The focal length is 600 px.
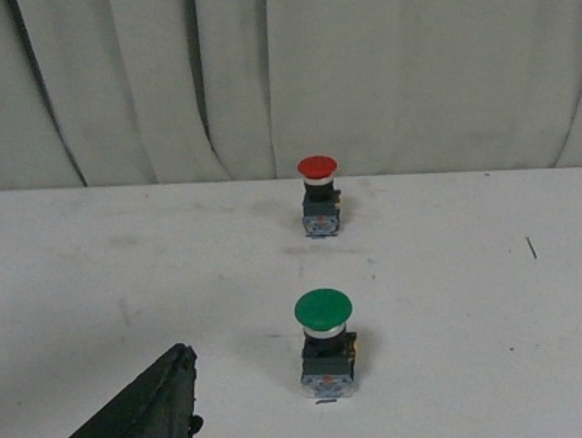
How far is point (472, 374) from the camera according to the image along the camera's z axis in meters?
0.430

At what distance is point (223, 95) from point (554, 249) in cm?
37.2

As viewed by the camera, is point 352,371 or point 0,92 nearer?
point 352,371

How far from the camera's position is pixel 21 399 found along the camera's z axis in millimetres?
462

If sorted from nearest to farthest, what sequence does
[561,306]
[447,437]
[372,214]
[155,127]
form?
[447,437], [561,306], [372,214], [155,127]

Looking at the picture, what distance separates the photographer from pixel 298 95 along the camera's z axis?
63.8 cm

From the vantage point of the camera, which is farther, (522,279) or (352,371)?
(522,279)

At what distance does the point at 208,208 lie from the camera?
673mm

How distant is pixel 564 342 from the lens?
0.446 m

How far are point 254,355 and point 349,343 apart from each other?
9.5 centimetres

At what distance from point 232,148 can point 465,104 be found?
26.5 cm

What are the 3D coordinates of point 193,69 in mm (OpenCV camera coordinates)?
(-100, -154, 635)

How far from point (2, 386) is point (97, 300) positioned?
0.104m

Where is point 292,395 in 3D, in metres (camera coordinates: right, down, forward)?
(0.002, 0.126, 0.435)

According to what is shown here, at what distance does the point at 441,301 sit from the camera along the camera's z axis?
1.651ft

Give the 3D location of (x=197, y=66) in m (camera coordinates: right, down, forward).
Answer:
(-0.095, -0.158, 0.636)

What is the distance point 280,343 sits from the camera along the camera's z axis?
1.576 feet

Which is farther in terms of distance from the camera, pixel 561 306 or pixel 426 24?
pixel 426 24

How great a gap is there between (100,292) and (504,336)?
0.356 metres

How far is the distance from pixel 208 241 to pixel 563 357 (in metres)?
0.351

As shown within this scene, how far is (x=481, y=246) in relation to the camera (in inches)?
22.26

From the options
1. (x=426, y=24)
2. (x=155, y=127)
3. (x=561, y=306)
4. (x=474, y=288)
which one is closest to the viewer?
(x=561, y=306)

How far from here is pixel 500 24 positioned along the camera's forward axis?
0.573m
